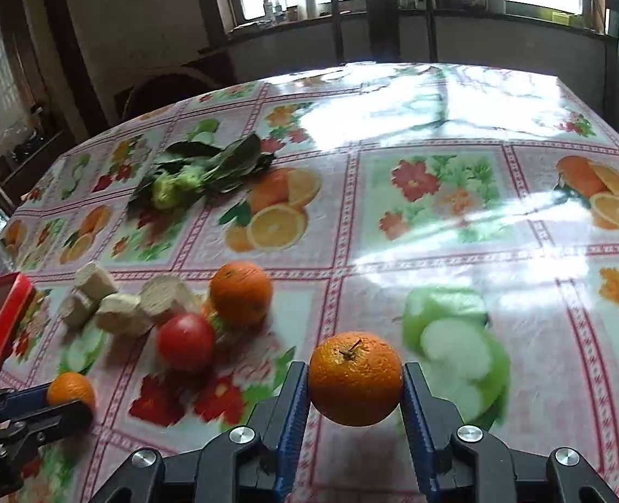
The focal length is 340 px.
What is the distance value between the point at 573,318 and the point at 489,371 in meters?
0.049

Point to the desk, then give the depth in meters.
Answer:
[453, 194], 0.210 meters

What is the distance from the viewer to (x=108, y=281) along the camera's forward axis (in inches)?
9.05

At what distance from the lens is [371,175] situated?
0.244 meters

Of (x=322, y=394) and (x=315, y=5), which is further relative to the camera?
(x=315, y=5)

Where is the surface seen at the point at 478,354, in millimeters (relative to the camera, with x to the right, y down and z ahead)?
(71, 43, 124)

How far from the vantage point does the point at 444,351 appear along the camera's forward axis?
0.133 m

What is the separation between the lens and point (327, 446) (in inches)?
4.86

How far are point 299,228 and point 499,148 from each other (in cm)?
16.8

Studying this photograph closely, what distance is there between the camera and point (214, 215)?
271 millimetres

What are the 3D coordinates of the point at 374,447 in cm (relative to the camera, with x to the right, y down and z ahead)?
(2.5, 7.9, 11.6)

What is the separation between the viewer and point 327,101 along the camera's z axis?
1.112 feet

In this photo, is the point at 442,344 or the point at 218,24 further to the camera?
the point at 218,24

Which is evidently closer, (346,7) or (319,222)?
(319,222)

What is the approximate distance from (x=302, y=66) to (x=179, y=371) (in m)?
1.453

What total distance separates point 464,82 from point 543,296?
281mm

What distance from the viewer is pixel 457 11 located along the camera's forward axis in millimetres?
989

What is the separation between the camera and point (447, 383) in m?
0.121
